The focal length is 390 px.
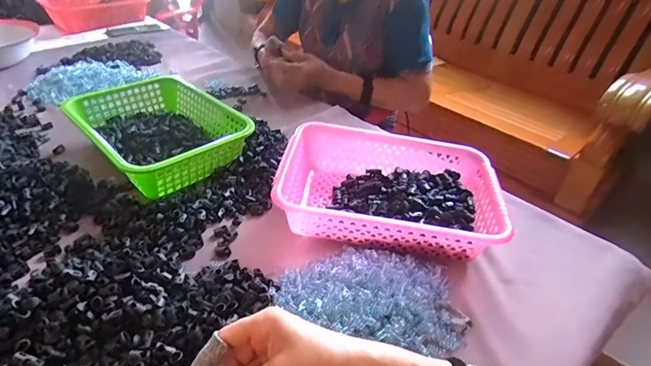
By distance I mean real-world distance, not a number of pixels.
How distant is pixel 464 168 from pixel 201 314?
1.496 feet

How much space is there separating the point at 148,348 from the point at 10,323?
13.9 centimetres

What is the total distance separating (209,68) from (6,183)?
665 mm

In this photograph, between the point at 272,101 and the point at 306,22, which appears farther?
the point at 306,22

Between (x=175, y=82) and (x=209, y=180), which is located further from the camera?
(x=175, y=82)

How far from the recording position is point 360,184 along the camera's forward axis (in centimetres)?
63.1

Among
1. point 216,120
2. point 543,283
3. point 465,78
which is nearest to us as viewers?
point 543,283

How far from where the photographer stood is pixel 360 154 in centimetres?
66.6

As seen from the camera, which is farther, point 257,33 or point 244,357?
point 257,33

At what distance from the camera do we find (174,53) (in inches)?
46.09

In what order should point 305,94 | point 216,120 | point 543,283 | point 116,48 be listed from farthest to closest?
point 116,48
point 305,94
point 216,120
point 543,283

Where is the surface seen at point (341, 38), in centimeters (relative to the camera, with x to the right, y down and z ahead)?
(4.2, -38.5, 104.3)

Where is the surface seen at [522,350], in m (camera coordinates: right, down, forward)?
(0.224, 0.190, 0.443)

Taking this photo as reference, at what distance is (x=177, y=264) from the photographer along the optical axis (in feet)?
1.62

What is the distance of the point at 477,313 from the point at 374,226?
0.16 metres

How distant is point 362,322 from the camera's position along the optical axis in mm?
422

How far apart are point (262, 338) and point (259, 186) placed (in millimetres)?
320

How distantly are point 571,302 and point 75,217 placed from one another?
67.8cm

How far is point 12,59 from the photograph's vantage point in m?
1.04

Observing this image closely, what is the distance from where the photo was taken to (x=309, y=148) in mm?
650

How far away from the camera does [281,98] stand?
959 millimetres

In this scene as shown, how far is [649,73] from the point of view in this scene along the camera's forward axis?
0.98 metres

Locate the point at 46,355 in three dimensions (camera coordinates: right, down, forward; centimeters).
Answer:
(-26.8, 16.5, 37.5)
